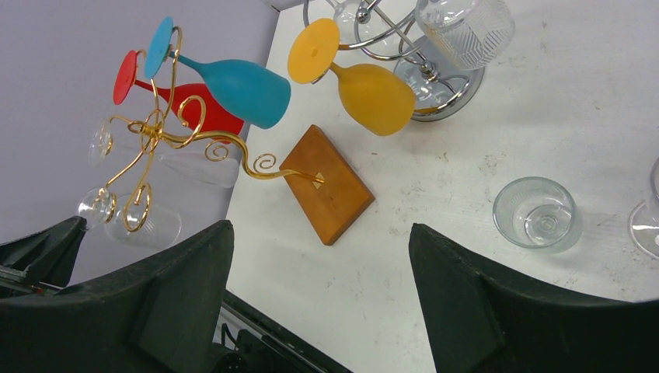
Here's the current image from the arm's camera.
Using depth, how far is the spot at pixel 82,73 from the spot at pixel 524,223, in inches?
approximately 29.1 inches
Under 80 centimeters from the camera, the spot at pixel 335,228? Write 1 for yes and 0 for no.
1
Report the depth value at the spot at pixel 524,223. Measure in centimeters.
approximately 32.9 centimeters
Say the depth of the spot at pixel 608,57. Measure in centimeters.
approximately 39.2 centimeters
